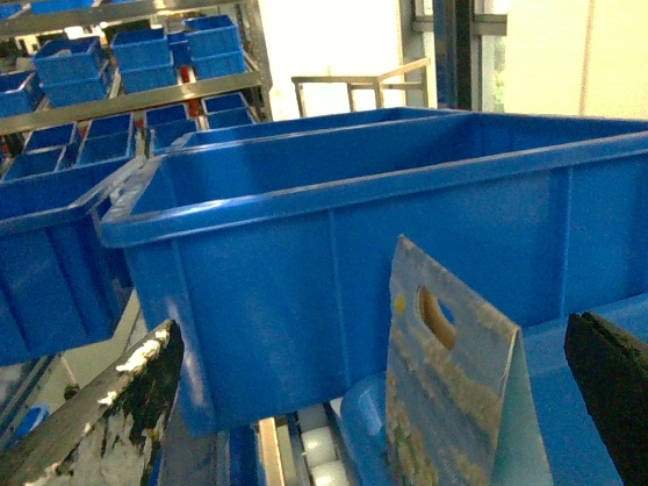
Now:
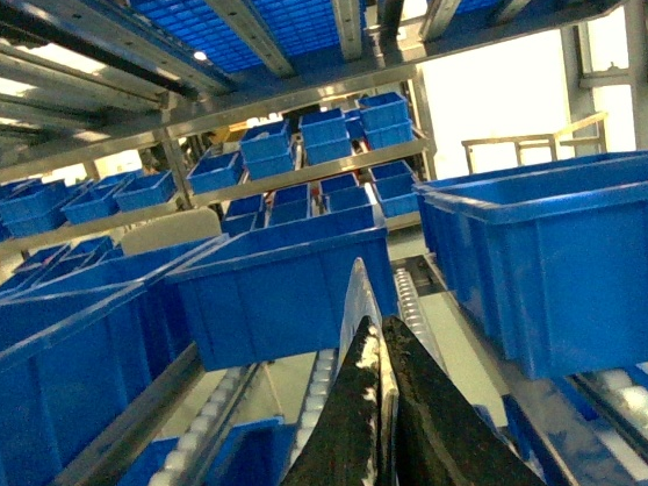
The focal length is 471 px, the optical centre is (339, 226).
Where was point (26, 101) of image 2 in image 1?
out of view
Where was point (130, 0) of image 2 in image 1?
out of view
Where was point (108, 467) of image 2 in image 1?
out of view
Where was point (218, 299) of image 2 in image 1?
out of view
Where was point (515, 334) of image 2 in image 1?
hidden
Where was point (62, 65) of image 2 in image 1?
out of view
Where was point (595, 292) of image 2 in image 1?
[264, 327]
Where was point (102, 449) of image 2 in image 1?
out of view
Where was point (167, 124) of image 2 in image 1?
out of view
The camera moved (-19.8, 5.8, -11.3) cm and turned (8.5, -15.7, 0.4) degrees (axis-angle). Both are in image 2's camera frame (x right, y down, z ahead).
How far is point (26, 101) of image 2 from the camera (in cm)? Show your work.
In image 1: out of view, so can't triangulate
Estimated depth ≈ 77.9 cm
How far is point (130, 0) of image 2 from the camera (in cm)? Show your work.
In image 1: out of view, so can't triangulate
Estimated depth ≈ 53.4 cm
